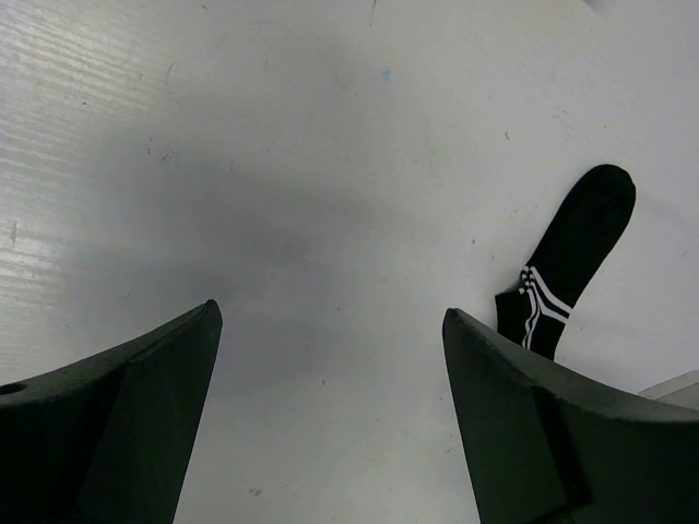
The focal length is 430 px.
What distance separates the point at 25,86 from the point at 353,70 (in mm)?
150

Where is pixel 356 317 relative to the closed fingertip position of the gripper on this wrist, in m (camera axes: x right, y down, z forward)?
(0.012, 0.016, 0.127)

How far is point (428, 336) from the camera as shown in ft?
1.018

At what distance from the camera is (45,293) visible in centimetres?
19.3

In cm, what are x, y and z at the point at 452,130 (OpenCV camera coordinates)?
(6.7, -8.6, 27.1)

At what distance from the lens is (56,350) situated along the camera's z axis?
0.201m

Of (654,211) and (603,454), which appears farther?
(654,211)

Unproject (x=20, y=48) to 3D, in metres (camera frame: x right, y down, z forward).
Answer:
(-0.129, -0.085, 0.167)

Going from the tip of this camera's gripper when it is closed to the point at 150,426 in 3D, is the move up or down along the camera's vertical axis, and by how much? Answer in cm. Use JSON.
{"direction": "down", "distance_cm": 2.0}

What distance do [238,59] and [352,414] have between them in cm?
23.0

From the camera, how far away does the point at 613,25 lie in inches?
12.27

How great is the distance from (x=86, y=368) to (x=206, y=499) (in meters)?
0.216

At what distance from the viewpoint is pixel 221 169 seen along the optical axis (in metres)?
0.214

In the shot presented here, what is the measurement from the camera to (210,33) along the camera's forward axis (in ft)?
0.641

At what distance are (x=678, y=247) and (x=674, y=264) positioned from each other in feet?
0.062

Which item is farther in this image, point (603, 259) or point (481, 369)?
point (603, 259)

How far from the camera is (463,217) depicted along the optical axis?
29.5 cm

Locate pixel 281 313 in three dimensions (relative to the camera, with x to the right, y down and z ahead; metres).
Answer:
(-0.039, 0.029, 0.251)

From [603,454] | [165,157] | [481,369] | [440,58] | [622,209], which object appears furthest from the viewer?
[622,209]

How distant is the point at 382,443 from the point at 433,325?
0.097 m

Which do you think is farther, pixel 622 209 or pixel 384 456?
pixel 622 209

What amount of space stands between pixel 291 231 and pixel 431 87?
0.122 m

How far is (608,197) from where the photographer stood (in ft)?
1.177

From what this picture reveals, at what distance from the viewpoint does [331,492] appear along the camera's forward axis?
309mm

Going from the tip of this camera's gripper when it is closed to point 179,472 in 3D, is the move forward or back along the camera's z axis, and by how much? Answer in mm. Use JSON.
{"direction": "back", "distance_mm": 34}

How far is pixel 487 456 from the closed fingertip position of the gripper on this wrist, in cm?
6.8

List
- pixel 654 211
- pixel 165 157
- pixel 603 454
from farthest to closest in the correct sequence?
pixel 654 211
pixel 165 157
pixel 603 454
